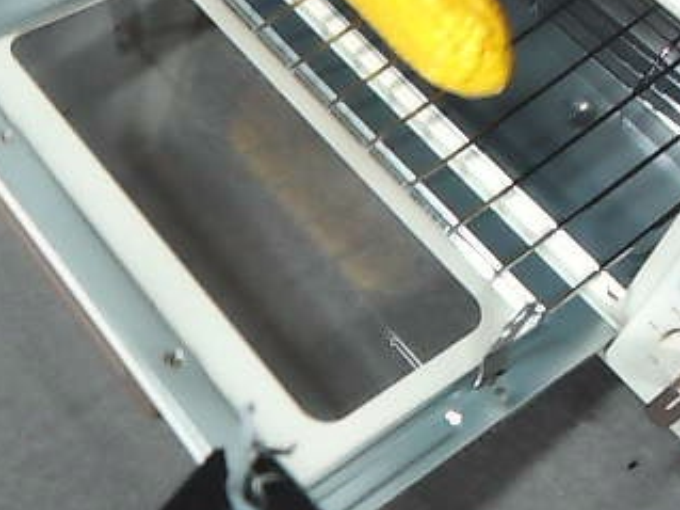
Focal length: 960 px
Tell me the distance from the camera to the surface at (109, 295).

The surface at (109, 295) sits about 32.9 centimetres away.

What's the depth to the surface at (293, 148)?

Roughly 44.9 centimetres from the viewpoint.

Who's closer to the camera, the surface at (363, 447) or the surface at (414, 212)?

Pretty sure it's the surface at (363, 447).

